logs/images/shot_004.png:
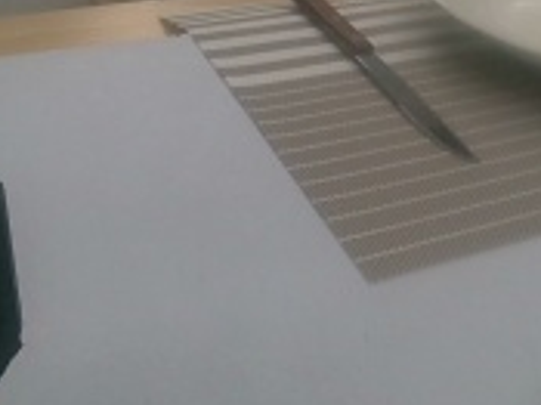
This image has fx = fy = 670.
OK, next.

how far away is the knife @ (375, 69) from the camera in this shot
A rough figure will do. 38 centimetres.
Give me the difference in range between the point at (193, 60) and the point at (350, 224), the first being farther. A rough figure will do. 10 centimetres.
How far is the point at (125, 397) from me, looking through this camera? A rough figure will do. 22 centimetres.
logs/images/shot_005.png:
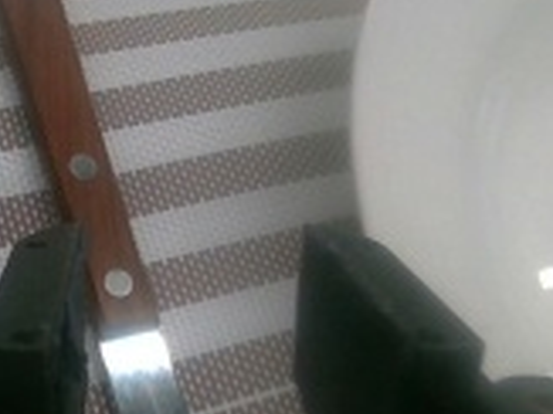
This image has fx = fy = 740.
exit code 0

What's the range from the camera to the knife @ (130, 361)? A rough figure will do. 15 centimetres.
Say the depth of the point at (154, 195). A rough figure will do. 17 centimetres.
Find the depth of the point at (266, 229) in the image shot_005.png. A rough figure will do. 17 centimetres.
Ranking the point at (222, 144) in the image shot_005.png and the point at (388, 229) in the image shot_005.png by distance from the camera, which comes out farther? The point at (222, 144) in the image shot_005.png.
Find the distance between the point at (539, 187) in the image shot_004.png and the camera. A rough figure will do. 31 centimetres.
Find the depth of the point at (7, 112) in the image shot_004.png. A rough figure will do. 33 centimetres.
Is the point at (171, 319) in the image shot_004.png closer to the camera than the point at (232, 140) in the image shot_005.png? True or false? False.
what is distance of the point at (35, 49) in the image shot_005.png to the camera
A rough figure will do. 17 centimetres.
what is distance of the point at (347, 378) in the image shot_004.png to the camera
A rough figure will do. 22 centimetres.
